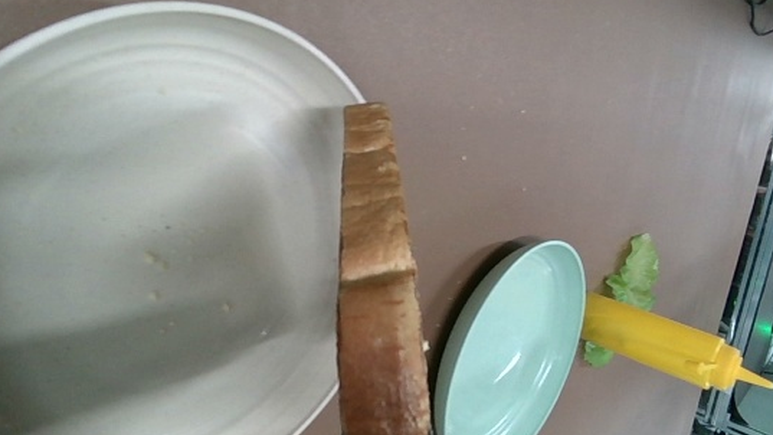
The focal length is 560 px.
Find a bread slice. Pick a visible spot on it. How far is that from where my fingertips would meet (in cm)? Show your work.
Where the fingertips would meet: at (389, 429), depth ≈ 16.4 cm
Bread slice: at (379, 329), depth ≈ 11.8 cm
Ahead = object depth - fingertip depth = 11.8 - 16.4 = -4.6 cm
Right of the fingertips ≈ 0.1 cm
Down from the fingertips ≈ -3.9 cm
Distance = √(ahead² + right² + down²) = √((-4.6)² + 0.1² + (-3.9)²) = 6.0 cm
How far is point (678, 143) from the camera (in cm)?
72.8
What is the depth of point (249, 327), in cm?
25.8
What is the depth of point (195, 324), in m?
0.237
